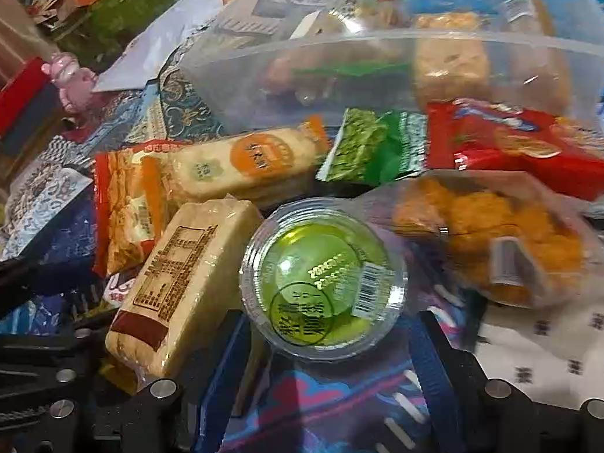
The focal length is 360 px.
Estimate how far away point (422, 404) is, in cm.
11.3
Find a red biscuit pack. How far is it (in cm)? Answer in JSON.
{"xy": [471, 134], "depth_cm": 12.6}
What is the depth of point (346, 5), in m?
0.208
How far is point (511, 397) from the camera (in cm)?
6.8
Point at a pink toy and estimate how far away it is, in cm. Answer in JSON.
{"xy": [74, 81], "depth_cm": 76.3}
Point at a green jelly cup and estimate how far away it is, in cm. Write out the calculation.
Position in the image: (323, 286)
Opposite edges: (257, 230), (381, 338)
Size in the image = √((381 - 257)² + (338 - 230)²) = 164 px
Physical size ≈ 5.5 cm
Distance = focal length · physical size / size in the image = 360 · 5.5 / 164 = 12.1 cm
